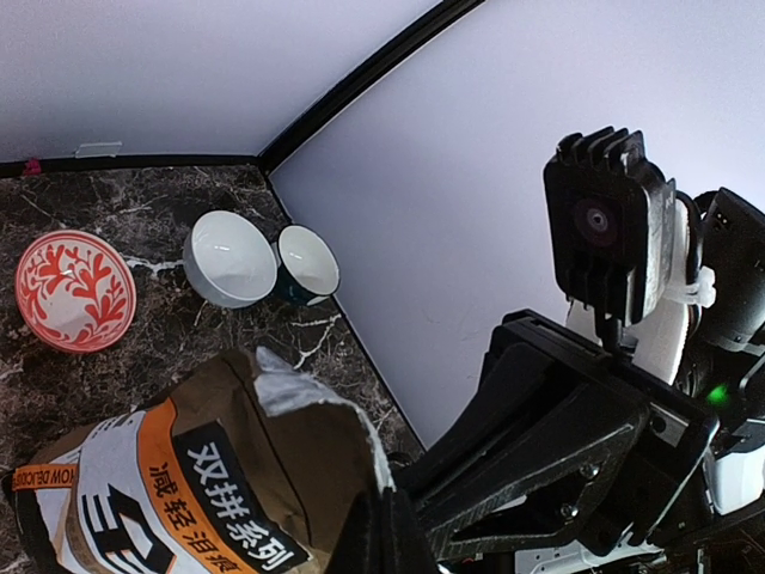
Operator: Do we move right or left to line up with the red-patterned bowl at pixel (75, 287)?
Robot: I'd say left.
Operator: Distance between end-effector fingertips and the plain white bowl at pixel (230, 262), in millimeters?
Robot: That's about 434 millimeters.
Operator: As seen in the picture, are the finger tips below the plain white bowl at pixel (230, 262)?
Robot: Yes.
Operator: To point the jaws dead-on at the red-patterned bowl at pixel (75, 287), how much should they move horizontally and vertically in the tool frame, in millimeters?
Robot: Move 283 millimeters to the left and 41 millimeters down.
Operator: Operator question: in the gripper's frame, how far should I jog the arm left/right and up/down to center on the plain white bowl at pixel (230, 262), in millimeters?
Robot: The sideways and vertical offset from the gripper's axis to the plain white bowl at pixel (230, 262) is 178 millimeters to the left and 79 millimeters down.
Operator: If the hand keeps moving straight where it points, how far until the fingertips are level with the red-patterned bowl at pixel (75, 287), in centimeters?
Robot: Estimated 22.7 centimeters.
